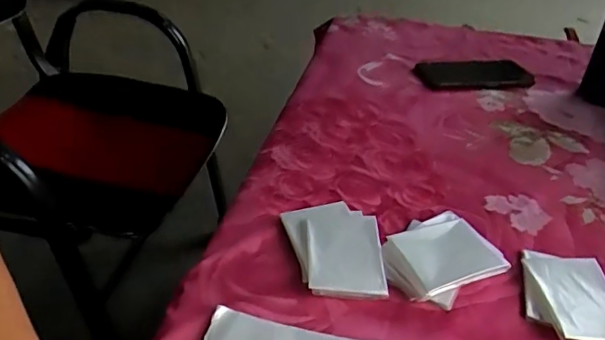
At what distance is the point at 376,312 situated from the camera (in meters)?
0.416

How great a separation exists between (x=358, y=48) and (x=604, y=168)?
0.375m

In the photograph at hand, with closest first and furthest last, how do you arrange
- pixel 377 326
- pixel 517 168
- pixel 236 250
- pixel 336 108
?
pixel 377 326, pixel 236 250, pixel 517 168, pixel 336 108

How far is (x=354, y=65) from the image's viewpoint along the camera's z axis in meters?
0.757

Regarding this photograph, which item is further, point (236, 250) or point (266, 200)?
point (266, 200)

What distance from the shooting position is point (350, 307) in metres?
0.415

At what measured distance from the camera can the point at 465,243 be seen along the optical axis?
0.446 metres

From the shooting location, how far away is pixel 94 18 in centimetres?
159.8

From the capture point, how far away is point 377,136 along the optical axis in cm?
61.7

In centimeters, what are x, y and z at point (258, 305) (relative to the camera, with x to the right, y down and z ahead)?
(-3.4, 10.6, 41.1)

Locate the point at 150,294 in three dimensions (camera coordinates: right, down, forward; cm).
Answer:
(-35.5, 29.0, 123.3)

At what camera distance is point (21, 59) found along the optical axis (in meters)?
1.924

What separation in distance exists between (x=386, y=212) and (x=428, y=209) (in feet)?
0.136

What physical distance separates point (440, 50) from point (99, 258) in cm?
61.0

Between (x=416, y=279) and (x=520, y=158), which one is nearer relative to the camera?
(x=416, y=279)

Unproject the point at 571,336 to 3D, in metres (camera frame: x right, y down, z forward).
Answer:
(0.200, 0.124, 0.393)

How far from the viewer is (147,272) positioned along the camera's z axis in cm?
127.4

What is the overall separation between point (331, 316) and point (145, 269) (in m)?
0.962

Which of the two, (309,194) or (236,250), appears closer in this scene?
(236,250)

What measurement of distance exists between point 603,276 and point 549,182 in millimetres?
147

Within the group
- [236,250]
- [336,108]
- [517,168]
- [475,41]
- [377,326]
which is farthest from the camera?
[475,41]

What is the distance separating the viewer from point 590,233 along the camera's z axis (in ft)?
1.646

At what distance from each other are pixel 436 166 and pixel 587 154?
0.611 feet
